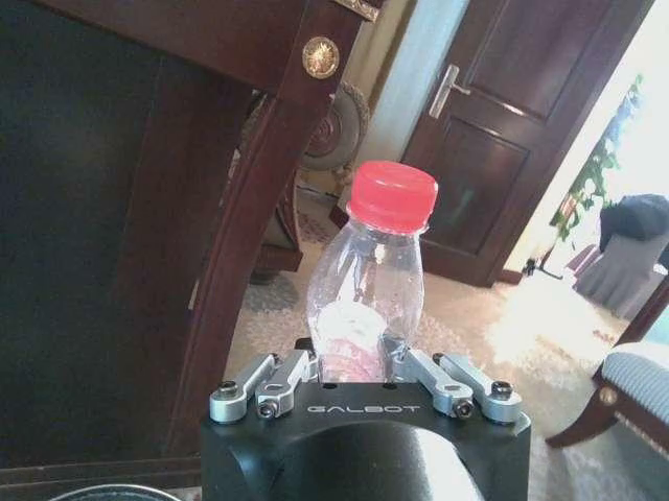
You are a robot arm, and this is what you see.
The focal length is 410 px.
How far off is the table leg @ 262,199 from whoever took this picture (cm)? The table leg @ 262,199 sits about 57.2 centimetres away.
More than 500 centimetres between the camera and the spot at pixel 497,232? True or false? False.
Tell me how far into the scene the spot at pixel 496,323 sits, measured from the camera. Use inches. 78.4 inches.
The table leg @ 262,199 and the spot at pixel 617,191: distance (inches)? Around 126.3 inches, point to point.
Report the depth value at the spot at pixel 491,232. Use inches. The camera is 90.3 inches from the spot at pixel 491,232.
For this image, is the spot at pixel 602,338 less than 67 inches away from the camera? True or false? False.
